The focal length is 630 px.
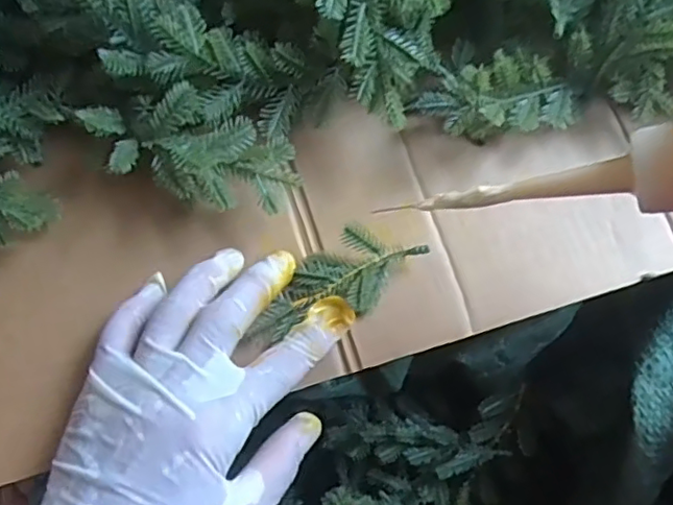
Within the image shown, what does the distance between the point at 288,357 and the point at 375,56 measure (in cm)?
14.4

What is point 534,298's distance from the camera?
0.328 meters

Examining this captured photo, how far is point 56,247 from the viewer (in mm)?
313

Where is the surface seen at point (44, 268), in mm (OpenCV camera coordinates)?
(-142, 8, 309)

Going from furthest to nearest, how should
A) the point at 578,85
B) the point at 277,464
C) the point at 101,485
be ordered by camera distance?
1. the point at 578,85
2. the point at 277,464
3. the point at 101,485

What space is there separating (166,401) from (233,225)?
0.102 m

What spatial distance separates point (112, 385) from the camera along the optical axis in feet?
0.872

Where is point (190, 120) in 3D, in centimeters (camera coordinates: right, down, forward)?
(-6.9, -6.2, 29.9)

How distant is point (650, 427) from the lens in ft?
1.201

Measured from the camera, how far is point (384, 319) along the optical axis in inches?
12.42

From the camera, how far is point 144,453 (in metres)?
0.247

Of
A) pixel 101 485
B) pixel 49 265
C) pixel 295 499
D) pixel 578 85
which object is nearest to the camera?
pixel 101 485

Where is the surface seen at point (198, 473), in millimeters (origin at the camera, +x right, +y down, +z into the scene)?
(-54, 86, 247)

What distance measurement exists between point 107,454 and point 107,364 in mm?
40

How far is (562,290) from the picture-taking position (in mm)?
330

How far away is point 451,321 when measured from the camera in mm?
317

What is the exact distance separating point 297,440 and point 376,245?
100mm

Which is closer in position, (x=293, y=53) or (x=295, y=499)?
(x=293, y=53)

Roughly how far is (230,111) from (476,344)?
23.0 cm

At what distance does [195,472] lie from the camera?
246 millimetres

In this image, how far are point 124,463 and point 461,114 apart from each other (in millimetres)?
219

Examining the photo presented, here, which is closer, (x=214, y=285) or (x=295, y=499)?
(x=214, y=285)

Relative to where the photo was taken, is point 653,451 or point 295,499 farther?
point 295,499
